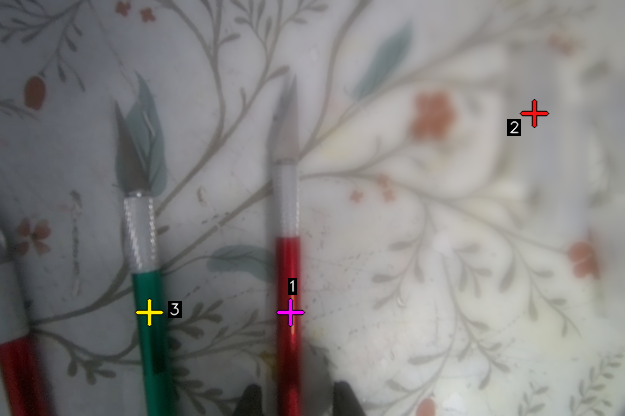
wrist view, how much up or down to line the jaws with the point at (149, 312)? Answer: Go 1.1 in up.
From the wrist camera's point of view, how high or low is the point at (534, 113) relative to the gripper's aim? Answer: Should be 2.9 in up.
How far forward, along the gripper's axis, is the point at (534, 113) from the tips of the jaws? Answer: Approx. 1.6 in.
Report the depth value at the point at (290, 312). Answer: Estimated at 3.6 in.
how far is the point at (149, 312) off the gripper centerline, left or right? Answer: About 1.6 in left, I think.
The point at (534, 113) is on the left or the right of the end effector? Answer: Right, judging by the image.
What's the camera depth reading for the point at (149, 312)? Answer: I'd say 3.4 in.
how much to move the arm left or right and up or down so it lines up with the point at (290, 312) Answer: Approximately 0.1 in left and 1.0 in up.
